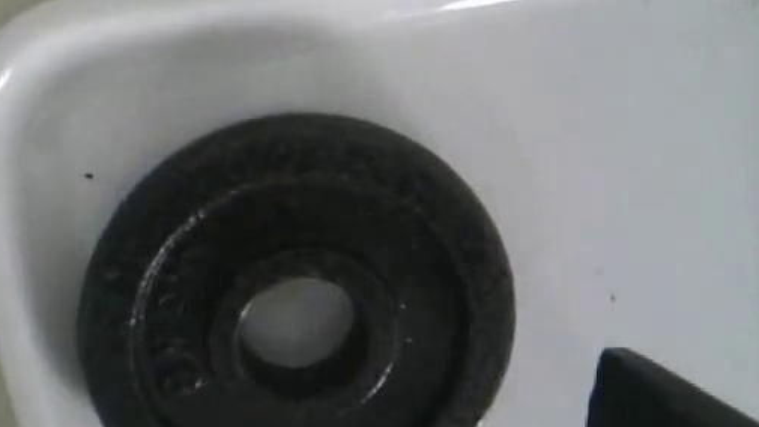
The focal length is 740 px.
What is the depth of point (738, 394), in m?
0.187
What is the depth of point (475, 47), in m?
0.158
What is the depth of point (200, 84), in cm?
15.2
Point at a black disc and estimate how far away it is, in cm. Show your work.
Pixel: (272, 200)
Endpoints: (78, 319), (513, 319)
Apparent size = 513 − 78 = 435 px
Actual size ≈ 9.0 cm
Depth = focal length × actual size ÷ apparent size = 740 × 9.0 ÷ 435 = 15.3 cm
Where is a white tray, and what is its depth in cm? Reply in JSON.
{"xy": [577, 51], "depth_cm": 16.1}
